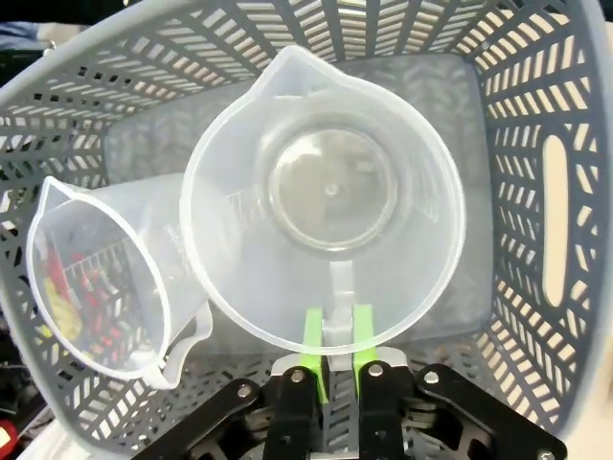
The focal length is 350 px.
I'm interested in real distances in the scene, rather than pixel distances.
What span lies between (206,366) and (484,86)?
0.285 metres

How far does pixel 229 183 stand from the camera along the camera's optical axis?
141 mm

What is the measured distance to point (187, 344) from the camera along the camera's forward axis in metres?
0.206

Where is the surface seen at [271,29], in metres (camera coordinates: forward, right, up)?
(0.134, -0.017, 0.091)

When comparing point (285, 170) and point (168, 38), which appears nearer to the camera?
point (168, 38)

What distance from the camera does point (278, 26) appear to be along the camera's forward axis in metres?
0.132

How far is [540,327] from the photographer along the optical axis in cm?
15.5

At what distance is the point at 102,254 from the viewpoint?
19.5cm

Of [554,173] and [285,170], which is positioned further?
[285,170]

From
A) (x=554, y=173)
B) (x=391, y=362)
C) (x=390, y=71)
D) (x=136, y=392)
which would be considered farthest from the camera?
(x=136, y=392)

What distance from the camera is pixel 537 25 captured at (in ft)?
0.344

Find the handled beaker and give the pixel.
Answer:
(330,192)

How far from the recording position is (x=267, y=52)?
0.537 ft

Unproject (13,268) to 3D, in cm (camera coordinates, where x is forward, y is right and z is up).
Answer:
(15.1, -17.4, -2.0)

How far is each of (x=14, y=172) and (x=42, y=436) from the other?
1.642 m

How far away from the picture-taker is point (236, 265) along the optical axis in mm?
137

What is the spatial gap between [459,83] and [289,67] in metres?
0.148

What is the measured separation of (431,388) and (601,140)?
0.106 metres
